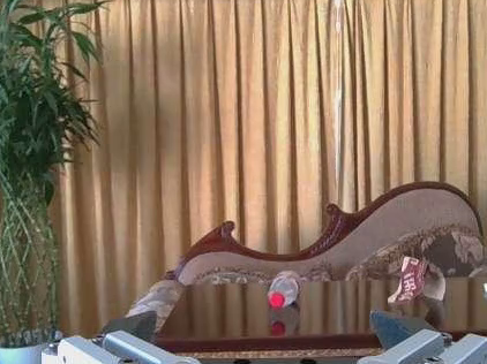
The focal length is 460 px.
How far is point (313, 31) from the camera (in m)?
2.88
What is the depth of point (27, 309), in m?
2.28
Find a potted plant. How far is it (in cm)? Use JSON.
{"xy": [15, 119], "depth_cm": 209.1}
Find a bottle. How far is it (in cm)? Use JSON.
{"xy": [284, 286], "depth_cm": 101.5}
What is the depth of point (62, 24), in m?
2.31
